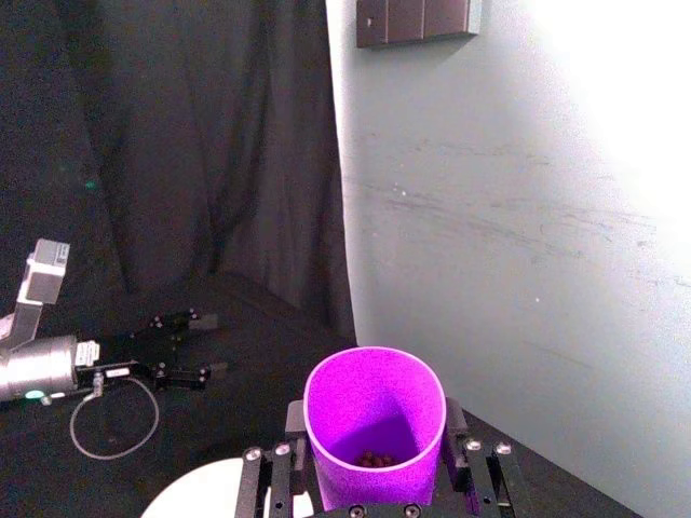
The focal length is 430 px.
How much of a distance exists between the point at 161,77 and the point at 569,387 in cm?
92.3

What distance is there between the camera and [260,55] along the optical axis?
0.867 metres

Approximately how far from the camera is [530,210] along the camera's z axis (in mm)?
703

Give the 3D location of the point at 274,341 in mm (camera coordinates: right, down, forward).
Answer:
(-114, 133, 692)

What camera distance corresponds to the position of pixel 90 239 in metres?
0.804

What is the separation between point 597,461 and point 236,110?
0.944 metres

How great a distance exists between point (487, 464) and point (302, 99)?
898 millimetres

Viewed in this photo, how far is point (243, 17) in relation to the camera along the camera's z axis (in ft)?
2.712

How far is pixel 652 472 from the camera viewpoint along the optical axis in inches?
25.99

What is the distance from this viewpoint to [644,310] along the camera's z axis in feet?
2.006

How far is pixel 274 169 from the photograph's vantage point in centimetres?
96.4

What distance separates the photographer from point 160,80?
0.785 meters

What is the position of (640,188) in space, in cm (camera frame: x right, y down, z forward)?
(40.7, -9.9, 57.9)

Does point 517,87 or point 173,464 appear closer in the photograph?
point 173,464

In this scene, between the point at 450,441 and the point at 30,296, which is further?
the point at 30,296

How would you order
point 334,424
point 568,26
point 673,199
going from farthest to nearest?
point 568,26 > point 673,199 > point 334,424

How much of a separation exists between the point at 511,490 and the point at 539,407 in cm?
76.1

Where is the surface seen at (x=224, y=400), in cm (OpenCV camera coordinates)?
(-15.9, 18.6, 55.9)

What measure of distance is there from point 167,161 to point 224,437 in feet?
1.864

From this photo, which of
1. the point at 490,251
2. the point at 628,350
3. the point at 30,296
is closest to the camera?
the point at 30,296

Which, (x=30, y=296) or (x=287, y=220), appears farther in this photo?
(x=287, y=220)

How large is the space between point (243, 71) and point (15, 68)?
378 millimetres

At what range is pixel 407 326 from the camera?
1001 mm
